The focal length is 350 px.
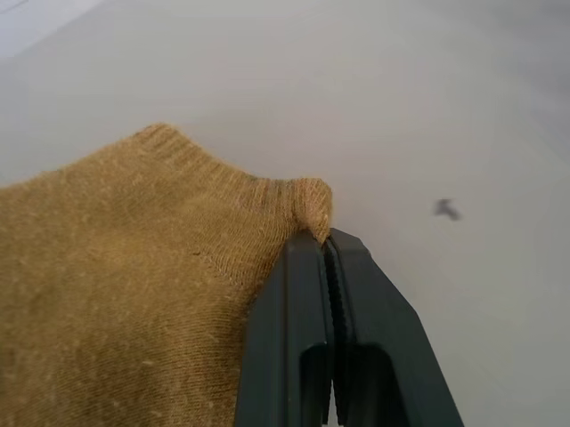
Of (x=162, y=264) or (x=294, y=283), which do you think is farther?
(x=162, y=264)

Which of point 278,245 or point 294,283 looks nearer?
point 294,283

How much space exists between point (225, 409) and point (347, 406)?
0.089ft

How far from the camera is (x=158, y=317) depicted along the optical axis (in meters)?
0.09

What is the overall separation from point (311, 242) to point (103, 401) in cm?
5.7

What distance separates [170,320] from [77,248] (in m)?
0.03

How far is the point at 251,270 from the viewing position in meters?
0.09

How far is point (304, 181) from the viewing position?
10.1cm

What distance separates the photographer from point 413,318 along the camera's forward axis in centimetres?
6.3

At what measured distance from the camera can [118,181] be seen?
0.336 ft

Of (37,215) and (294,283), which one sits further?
(37,215)

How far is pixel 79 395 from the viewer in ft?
0.25

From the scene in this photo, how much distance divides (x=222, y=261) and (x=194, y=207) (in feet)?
0.07

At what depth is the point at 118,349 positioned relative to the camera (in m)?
0.08

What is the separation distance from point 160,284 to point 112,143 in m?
0.05

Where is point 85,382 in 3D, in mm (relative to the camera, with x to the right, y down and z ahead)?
(-44, 37, 77)

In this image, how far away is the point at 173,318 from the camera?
85mm

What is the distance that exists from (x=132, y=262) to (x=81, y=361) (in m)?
0.03

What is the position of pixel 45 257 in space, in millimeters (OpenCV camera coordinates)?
(-62, 11, 91)

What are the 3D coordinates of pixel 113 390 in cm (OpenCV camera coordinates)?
(-3.8, 3.9, 7.7)

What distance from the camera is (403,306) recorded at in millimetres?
65
